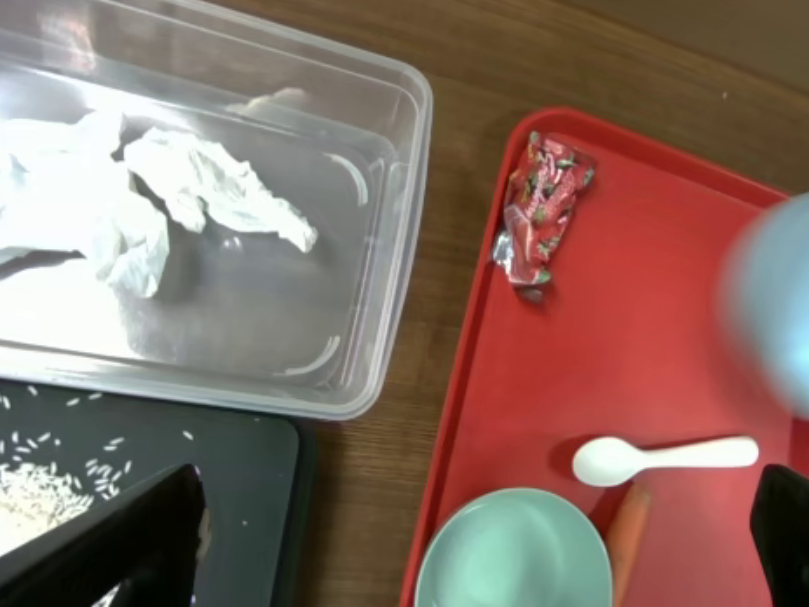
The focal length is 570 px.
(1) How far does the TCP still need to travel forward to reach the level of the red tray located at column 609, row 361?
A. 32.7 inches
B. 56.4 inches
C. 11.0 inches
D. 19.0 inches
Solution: C. 11.0 inches
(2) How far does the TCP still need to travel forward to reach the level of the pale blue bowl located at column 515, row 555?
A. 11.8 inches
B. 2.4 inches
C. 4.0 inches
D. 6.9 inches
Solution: D. 6.9 inches
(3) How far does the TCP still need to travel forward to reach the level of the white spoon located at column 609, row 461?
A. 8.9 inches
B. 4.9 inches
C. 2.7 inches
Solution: A. 8.9 inches
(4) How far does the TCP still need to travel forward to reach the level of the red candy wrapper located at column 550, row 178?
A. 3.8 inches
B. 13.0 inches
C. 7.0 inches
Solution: B. 13.0 inches
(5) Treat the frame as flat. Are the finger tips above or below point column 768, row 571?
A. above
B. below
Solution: A. above
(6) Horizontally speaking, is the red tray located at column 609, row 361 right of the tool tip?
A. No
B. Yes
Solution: B. Yes
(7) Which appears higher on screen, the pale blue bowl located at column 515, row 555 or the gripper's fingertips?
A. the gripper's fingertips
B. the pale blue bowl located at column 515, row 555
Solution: A. the gripper's fingertips
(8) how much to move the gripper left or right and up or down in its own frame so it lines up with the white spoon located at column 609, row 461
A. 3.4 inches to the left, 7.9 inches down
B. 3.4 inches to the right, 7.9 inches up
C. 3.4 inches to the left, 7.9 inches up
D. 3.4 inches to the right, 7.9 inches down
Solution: D. 3.4 inches to the right, 7.9 inches down
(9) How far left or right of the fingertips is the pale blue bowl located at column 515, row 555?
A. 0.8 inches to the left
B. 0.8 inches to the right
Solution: B. 0.8 inches to the right
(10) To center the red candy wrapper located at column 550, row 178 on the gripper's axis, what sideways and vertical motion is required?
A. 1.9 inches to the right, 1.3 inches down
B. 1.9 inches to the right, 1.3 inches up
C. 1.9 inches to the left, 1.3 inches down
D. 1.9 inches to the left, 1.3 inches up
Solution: A. 1.9 inches to the right, 1.3 inches down
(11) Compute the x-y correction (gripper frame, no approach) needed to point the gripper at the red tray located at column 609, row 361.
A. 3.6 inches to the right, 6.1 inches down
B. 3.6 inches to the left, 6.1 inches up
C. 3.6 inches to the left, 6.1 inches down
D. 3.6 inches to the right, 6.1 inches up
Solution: A. 3.6 inches to the right, 6.1 inches down
